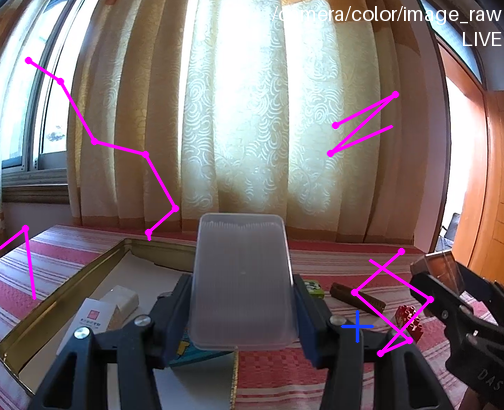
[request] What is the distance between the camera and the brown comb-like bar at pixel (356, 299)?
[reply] It's roughly 10.9 inches from the lens.
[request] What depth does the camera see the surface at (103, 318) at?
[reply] Somewhere near 5.5 inches.
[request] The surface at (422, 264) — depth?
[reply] The camera is 4.2 inches from the surface at (422, 264).
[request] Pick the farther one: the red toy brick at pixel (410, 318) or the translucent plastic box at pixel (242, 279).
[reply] Farther: the red toy brick
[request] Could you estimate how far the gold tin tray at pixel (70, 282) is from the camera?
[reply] Somewhere near 6.5 inches.
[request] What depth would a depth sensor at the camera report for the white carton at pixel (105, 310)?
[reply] Around 5.9 inches.
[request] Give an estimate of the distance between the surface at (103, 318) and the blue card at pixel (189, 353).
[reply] That's roughly 3.4 inches.
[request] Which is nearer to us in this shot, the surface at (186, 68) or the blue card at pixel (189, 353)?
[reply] The blue card at pixel (189, 353), I think.
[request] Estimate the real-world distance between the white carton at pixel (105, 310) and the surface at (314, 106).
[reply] About 21.4 inches.
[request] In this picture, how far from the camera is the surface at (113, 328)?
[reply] 5.7 inches or so.
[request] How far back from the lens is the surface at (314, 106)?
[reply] I'd estimate 18.3 inches.
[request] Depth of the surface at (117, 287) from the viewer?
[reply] About 8.3 inches.
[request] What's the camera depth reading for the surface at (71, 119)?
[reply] It's about 14.6 inches away.
